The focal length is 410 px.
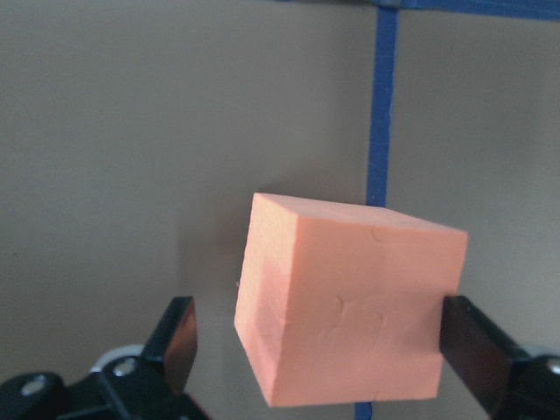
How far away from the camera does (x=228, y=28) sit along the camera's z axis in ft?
0.563

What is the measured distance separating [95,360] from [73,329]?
17mm

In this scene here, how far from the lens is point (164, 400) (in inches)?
3.26

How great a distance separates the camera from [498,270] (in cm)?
20.7

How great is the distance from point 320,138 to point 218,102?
0.155ft

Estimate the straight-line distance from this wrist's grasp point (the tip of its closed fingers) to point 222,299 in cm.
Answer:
4.9

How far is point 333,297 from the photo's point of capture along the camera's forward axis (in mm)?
128

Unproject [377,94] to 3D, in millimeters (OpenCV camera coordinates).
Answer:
(41, -52, 185)

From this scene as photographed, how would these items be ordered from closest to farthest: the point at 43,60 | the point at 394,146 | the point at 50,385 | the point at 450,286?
the point at 50,385, the point at 450,286, the point at 43,60, the point at 394,146

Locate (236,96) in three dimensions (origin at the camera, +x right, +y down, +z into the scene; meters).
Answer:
(-0.022, -0.048, 0.176)

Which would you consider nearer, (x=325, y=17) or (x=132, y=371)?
(x=132, y=371)

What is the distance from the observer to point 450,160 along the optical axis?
7.67 inches

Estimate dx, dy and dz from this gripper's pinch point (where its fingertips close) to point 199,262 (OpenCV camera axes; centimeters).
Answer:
(-5.0, -1.4, 2.3)

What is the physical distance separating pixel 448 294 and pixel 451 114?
3.72 inches

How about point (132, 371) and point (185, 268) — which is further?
point (185, 268)

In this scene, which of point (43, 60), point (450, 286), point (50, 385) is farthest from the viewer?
point (43, 60)

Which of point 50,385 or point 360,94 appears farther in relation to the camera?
point 360,94

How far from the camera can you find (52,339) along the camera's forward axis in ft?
0.578

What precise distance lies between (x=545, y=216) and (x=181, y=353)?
0.187 metres

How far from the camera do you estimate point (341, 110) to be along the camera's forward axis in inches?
7.23

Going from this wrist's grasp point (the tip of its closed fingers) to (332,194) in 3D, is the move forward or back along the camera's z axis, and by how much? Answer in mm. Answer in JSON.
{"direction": "forward", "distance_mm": 29}

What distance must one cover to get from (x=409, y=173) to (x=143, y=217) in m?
0.122

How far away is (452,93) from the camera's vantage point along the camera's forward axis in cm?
19.1

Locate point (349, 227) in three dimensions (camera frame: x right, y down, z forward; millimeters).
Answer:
(19, 6, 126)

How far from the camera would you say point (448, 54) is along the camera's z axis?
188 mm

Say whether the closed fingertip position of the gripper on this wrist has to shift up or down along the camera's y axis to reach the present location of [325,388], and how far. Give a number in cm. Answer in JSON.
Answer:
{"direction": "down", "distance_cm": 1.9}

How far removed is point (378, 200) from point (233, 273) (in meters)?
0.075
